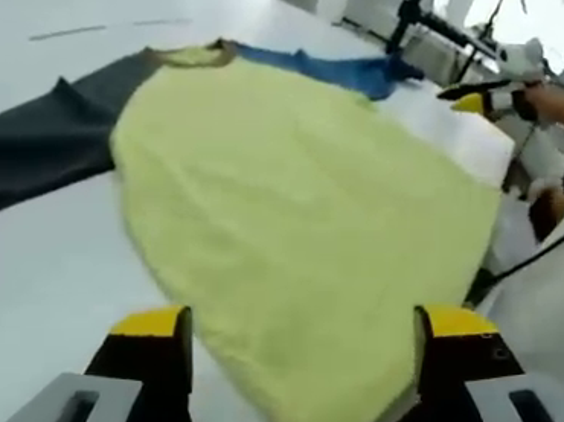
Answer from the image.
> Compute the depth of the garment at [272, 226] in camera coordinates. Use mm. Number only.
227
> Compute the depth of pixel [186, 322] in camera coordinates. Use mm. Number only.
104
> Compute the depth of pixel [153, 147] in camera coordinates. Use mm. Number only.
242
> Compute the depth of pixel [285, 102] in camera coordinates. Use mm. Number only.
357
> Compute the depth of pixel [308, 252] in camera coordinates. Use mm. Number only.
219
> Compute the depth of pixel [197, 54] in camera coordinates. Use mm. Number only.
383
